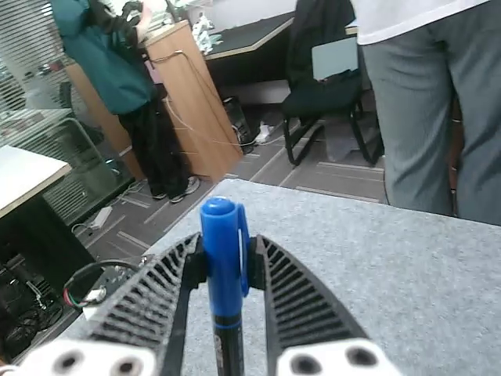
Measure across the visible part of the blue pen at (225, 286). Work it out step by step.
Actual span: about 1.5 cm
Endpoints: (209, 288), (247, 284)
Span in the image = sqrt((247 - 209)^2 + (288 - 284)^2) = 38 px
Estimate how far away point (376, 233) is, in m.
0.508
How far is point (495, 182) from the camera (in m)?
0.761
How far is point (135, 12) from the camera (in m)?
1.625
